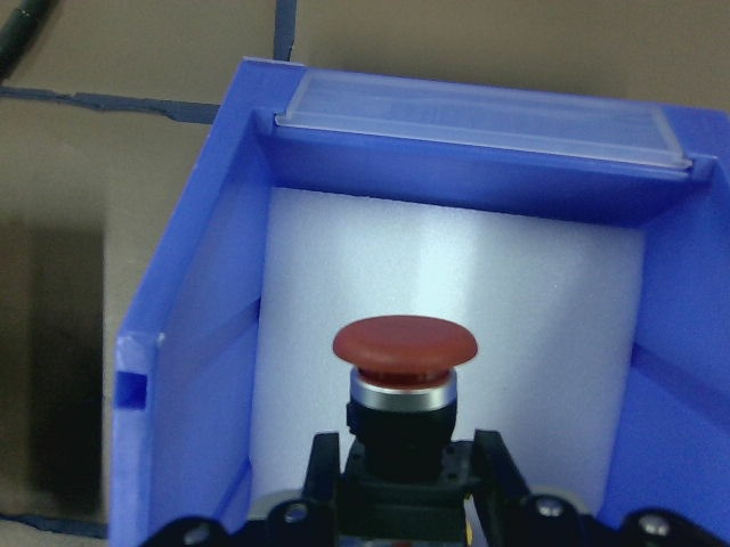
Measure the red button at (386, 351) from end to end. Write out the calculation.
Actual size: about 3.8 cm
Edges: (334, 351), (476, 351)
Apparent size = 476 - 334 = 142 px
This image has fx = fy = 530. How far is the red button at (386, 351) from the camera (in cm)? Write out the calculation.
Distance = focal length * actual size / apparent size = 530 * 3.8 / 142 = 14.2 cm
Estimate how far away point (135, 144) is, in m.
0.269
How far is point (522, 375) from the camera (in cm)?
24.7
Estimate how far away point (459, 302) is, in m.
0.244
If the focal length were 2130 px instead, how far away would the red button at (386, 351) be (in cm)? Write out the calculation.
Distance = focal length * actual size / apparent size = 2130 * 3.8 / 142 = 57.0 cm
